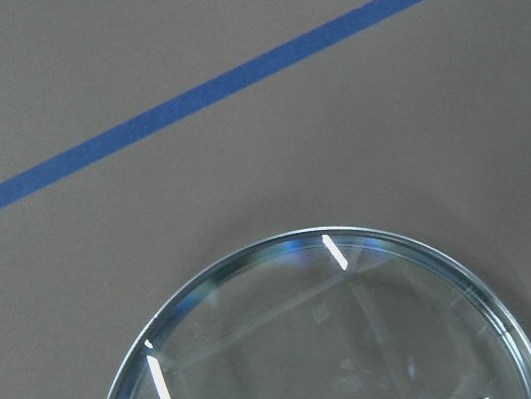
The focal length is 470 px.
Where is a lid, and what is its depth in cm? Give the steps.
Position in the image: (320, 331)
Opposite edges: (143, 332), (522, 332)
Size in the image = 522 - 143 = 379 px
Physical size ≈ 16.0 cm
Distance from the camera = focal length × physical size / size in the image = 470 × 16.0 / 379 = 19.8 cm
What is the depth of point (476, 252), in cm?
20.9
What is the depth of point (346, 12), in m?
0.215
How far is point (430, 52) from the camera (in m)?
0.215
